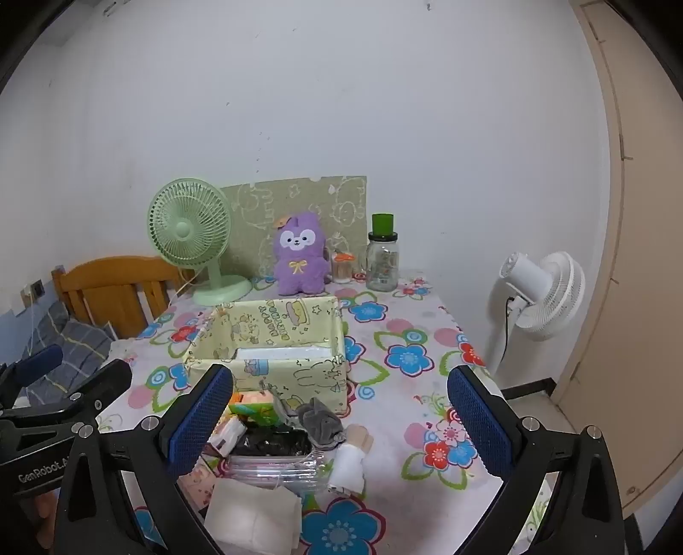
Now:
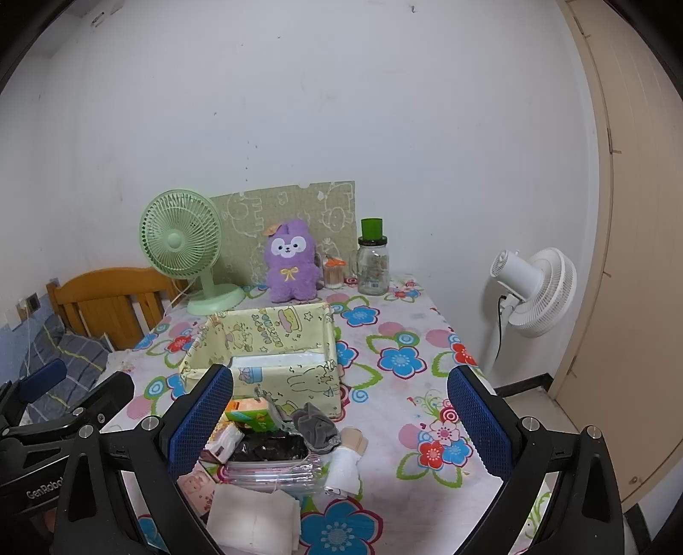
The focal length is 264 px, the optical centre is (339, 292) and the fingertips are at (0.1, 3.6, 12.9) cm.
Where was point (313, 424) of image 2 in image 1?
[319, 420]
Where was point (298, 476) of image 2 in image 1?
[301, 472]
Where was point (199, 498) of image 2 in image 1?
[199, 492]
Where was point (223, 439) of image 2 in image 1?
[225, 432]
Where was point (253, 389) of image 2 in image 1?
[258, 382]
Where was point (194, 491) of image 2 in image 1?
[194, 485]
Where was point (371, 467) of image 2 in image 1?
[376, 465]
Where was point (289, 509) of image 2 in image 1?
[291, 506]
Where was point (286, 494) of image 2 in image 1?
[288, 491]
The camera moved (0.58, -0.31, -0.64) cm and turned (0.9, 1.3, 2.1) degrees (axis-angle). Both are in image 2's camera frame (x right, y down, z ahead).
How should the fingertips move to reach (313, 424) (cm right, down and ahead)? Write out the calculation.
Same point in image 1: (319, 420)
Lens distortion: small
Without the rotation = (319, 420) rotated by (-0.9, -1.3, -2.1) degrees = (318, 426)
Disparity in x = 318 - 313 = 5 px, too small to triangulate
Estimated depth ~ 25.0 cm
Right of the camera ~ -2.7 cm
Down from the camera ~ 13.9 cm
Offset = (right, down, depth) - fingertips = (-2.7, 13.9, 25.0) - (0.1, 3.6, 12.9) = (-2.8, 10.3, 12.1) cm
If I closed now, would that point be between the fingertips? no
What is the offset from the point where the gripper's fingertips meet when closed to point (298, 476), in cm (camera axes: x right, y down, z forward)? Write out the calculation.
Same point in image 1: (301, 472)
Lens distortion: too large to triangulate
Estimated depth ~ 21.9 cm
Right of the camera ~ -4.2 cm
Down from the camera ~ 18.8 cm
Offset = (right, down, depth) - fingertips = (-4.2, 18.8, 21.9) - (0.1, 3.6, 12.9) = (-4.3, 15.2, 9.0) cm
If I closed now, would that point be between the fingertips? no
